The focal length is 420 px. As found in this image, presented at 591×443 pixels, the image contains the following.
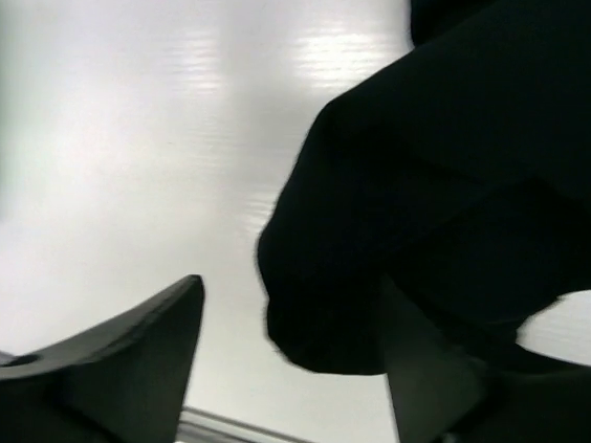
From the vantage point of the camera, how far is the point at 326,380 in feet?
0.926

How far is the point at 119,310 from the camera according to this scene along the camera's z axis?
331 mm

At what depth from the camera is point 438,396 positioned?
0.080 metres

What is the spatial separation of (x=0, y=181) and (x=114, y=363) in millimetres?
332

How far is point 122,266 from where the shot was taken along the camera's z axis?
31.7 centimetres

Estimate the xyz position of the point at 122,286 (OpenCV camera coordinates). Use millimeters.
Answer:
(-135, 51, 323)

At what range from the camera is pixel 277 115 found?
9.48 inches

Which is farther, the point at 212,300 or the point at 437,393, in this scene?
the point at 212,300

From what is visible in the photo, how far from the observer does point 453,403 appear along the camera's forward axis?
0.236ft

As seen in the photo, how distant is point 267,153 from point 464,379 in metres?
0.199

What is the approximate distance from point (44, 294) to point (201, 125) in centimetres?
22.4

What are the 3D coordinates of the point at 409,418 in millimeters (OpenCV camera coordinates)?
(29, 50, 104)

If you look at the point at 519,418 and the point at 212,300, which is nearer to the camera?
the point at 519,418

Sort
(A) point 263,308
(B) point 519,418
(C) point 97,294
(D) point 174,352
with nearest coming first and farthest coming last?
(B) point 519,418, (D) point 174,352, (A) point 263,308, (C) point 97,294

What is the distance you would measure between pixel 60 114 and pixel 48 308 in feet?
0.565

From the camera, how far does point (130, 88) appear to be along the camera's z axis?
0.270m

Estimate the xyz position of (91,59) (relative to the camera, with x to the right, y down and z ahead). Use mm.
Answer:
(-134, -106, 273)

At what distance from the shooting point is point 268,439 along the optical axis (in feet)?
1.040

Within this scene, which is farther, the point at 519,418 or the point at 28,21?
the point at 28,21

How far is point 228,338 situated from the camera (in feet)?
0.989

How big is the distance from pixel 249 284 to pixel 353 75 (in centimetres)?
14.8

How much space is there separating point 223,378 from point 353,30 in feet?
0.837

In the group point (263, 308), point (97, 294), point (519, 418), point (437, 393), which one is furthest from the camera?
point (97, 294)
